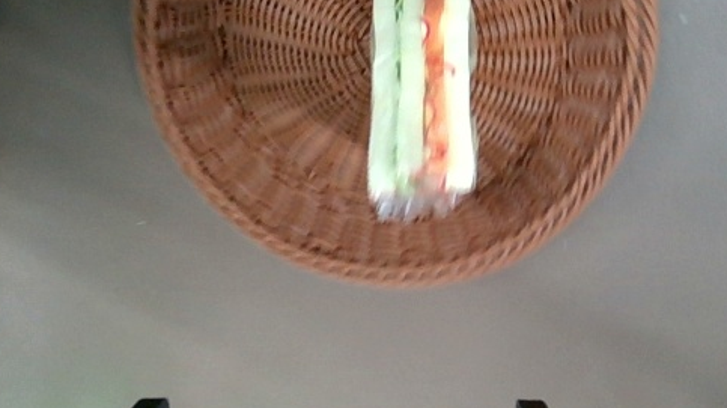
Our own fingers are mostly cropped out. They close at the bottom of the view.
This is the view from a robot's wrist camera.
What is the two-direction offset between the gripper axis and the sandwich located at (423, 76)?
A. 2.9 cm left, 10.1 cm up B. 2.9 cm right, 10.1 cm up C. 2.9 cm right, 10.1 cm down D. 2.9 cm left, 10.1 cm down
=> B
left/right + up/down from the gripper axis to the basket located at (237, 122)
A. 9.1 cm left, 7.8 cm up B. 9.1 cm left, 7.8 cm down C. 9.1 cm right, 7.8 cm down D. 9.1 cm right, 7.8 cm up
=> A
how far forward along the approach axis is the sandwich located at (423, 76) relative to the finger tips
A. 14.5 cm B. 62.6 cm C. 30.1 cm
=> A
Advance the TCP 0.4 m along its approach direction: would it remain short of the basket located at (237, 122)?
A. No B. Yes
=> A
